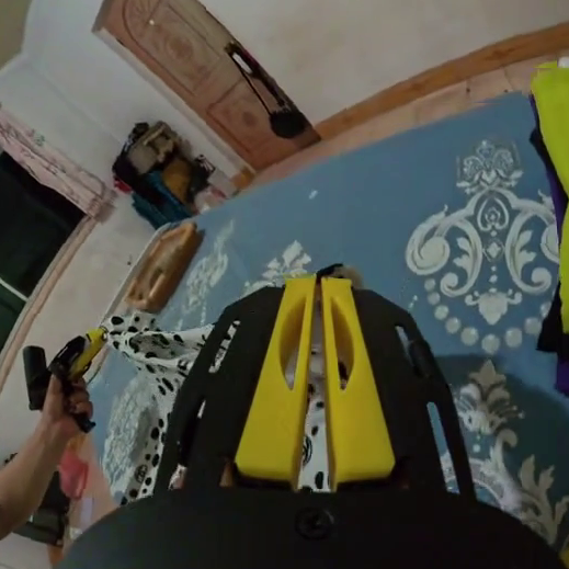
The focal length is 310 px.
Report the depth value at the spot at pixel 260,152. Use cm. 297.3 cm.
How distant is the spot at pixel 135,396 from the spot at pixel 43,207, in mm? 3449 mm.
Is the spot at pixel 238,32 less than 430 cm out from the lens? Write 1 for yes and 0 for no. 1
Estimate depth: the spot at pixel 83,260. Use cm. 301.0 cm.
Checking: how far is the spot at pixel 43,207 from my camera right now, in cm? 293.9 cm.
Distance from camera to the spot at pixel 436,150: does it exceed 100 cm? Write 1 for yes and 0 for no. 0
